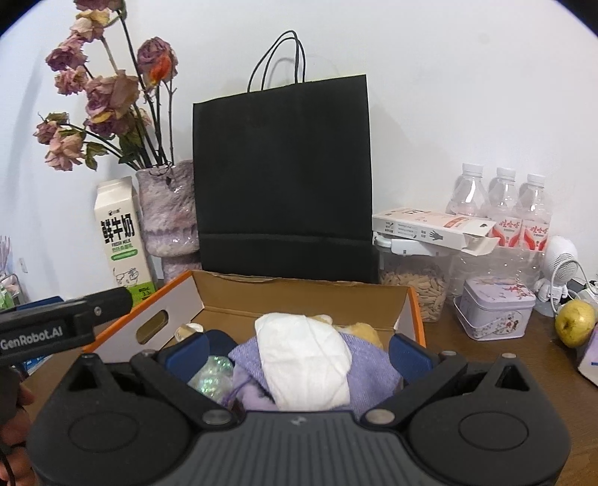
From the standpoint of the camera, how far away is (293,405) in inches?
7.52

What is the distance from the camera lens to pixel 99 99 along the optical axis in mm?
240

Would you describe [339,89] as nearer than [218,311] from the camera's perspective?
Yes

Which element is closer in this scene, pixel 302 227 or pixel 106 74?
pixel 302 227

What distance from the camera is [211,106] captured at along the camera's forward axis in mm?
326

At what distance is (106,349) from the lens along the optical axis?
0.25 meters

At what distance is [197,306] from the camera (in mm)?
418

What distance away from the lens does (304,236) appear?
0.36 metres

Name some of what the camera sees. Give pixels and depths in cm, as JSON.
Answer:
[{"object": "cardboard box", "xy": [220, 299], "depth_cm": 42.1}, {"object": "white folded cloth", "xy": [305, 359], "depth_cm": 22.6}]

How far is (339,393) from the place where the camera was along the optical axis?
203 millimetres

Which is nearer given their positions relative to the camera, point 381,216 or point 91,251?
point 381,216

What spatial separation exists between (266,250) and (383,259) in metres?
0.16

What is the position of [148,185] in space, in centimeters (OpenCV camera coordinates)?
(-23.5, -13.1, 37.1)

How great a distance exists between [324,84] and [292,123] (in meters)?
0.06

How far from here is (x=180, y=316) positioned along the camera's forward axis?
38.0 centimetres

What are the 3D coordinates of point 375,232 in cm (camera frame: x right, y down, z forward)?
(9.9, -4.9, 35.1)

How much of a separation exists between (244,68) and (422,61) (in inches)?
11.69

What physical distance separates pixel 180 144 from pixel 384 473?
56.9 cm
